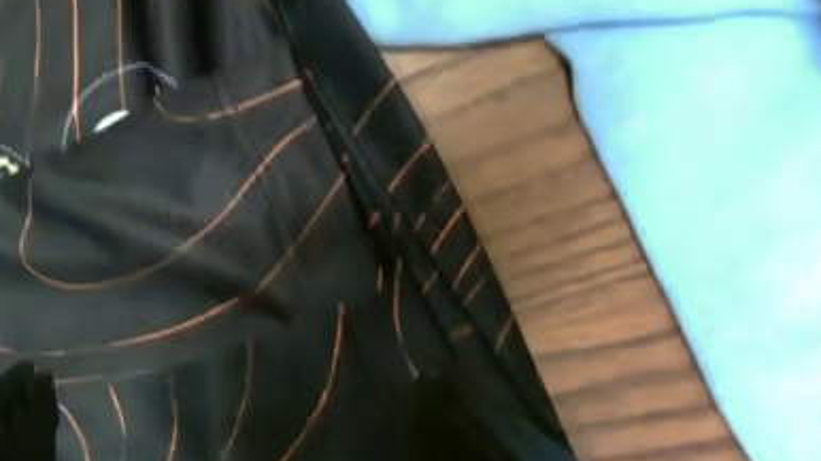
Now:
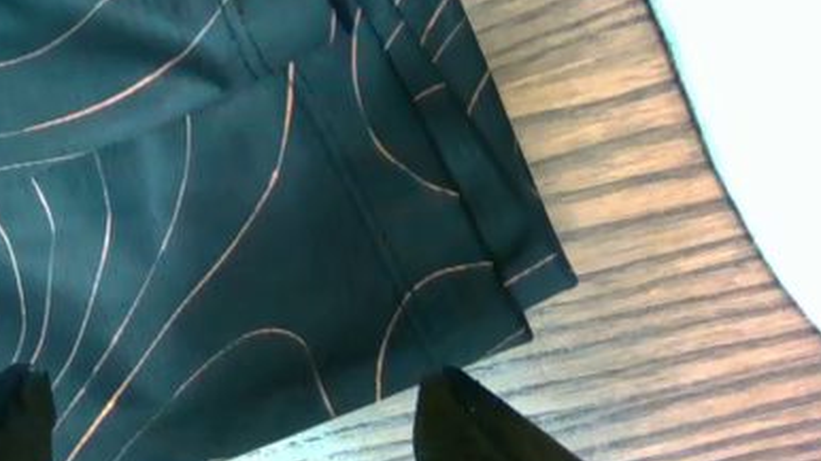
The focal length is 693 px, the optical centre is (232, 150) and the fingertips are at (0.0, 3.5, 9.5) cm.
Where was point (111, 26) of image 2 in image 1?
[190, 265]
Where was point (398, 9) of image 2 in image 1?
[433, 260]
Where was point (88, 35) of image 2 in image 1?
[169, 269]
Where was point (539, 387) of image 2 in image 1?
out of view
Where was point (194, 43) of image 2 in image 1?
[261, 286]
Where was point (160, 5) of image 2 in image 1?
[233, 251]
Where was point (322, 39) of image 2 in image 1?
[369, 283]
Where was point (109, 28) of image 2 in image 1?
[188, 266]
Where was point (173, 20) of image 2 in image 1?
[244, 265]
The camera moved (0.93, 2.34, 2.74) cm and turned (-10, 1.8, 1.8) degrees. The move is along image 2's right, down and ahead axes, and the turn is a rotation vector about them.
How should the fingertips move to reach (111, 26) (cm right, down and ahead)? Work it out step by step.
Same point in image 1: (190, 265)
Lens distortion: small
Without the rotation = (190, 265) rotated by (10, -1.8, -1.8) degrees = (170, 145)
Shift in y = 145 - 26 = 119 px
Pixels from centre = 145 - 150 = -5 px
Depth = (focal length * move down - pixels from centre * move ahead) / shift = (693 * 2.34 - (-5) * 2.74) / 119 = (1621.62 - (-13.7)) / 119 = 1635.32 / 119 = 13.7 cm
Right of the camera = (x - centre x) * depth / focal length = (111 - 232) * 13.7 / 693 = -2.4 cm
Down from the camera = (y - centre y) * depth / focal length = (26 - 150) * 13.7 / 693 = -2.5 cm
Offset = (right, down, depth) - fingertips = (-2.4, -2.5, 13.7) - (0.0, 3.5, 9.5) = (-2.4, -6.0, 4.2) cm
If I closed now, would that point be between the fingertips? no
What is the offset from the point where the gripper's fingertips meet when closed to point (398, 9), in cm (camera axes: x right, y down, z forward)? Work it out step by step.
Same point in image 1: (433, 260)
Lens distortion: small
Without the rotation = (433, 260) rotated by (10, -1.8, -1.8) degrees = (409, 132)
Shift in y = 132 - 9 = 123 px
Pixels from centre = 132 - 150 = -18 px
Depth = (focal length * move down - pixels from centre * move ahead) / shift = (693 * 2.34 - (-18) * 2.74) / 123 = (1621.62 - (-49.32)) / 123 = 1670.94 / 123 = 13.6 cm
Right of the camera = (x - centre x) * depth / focal length = (398 - 232) * 13.6 / 693 = 3.3 cm
Down from the camera = (y - centre y) * depth / focal length = (9 - 150) * 13.6 / 693 = -2.8 cm
Offset = (right, down, depth) - fingertips = (3.3, -2.8, 13.6) - (0.0, 3.5, 9.5) = (3.3, -6.3, 4.1) cm
If I closed now, would that point be between the fingertips? no
